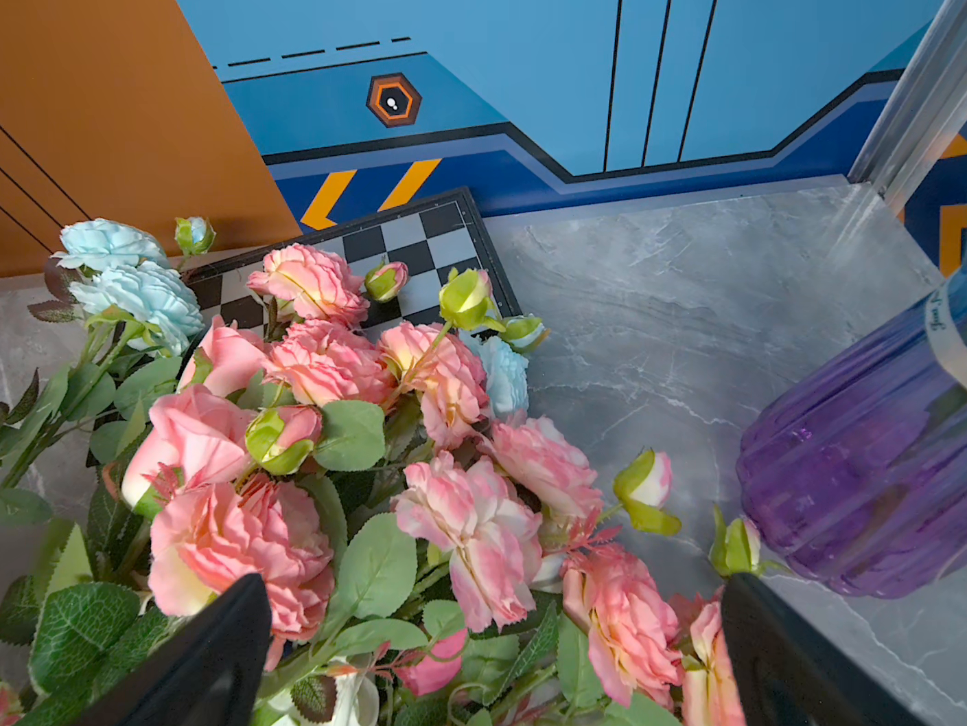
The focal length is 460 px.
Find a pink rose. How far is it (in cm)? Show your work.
Pixel: (223, 535)
Opposite edges: (161, 512), (326, 602)
Size in pixels = √((326 − 161)² + (602 − 512)²) = 188 px
True size ≈ 7.3 cm
Distance from the camera = focal length × true size / size in pixels = 460 × 7.3 / 188 = 17.9 cm
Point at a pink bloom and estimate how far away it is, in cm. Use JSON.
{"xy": [456, 509], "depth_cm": 18.9}
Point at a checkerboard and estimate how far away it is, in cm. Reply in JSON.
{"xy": [429, 234], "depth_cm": 40.5}
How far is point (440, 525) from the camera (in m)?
0.191
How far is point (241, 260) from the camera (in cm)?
41.1
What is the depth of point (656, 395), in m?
0.341
